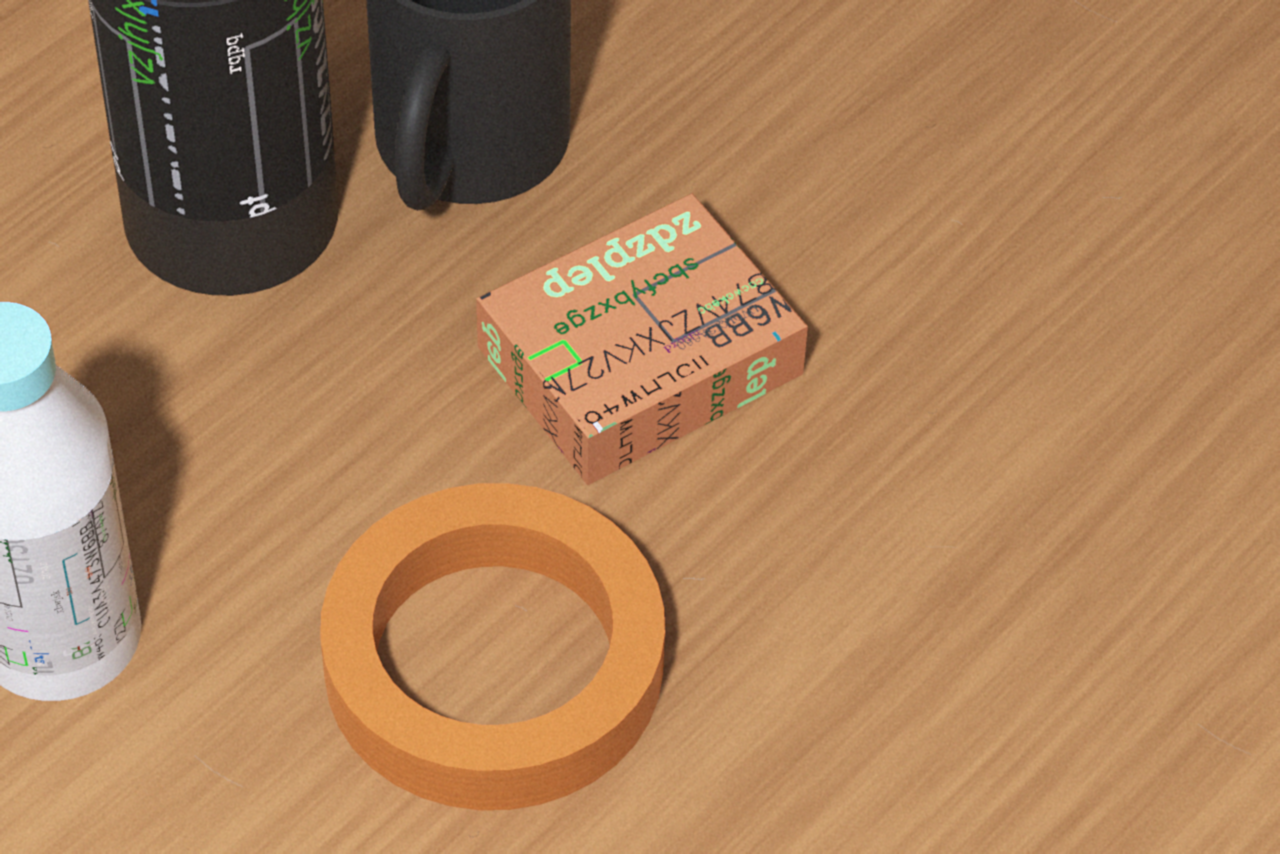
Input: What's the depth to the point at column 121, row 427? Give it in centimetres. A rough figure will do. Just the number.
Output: 115
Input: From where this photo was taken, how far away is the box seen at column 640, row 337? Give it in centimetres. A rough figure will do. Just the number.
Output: 114
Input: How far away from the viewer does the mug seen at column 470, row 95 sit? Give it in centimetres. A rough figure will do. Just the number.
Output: 117
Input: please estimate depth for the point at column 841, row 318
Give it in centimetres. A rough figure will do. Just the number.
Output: 119
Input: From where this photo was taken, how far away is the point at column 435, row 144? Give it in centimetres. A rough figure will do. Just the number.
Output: 119
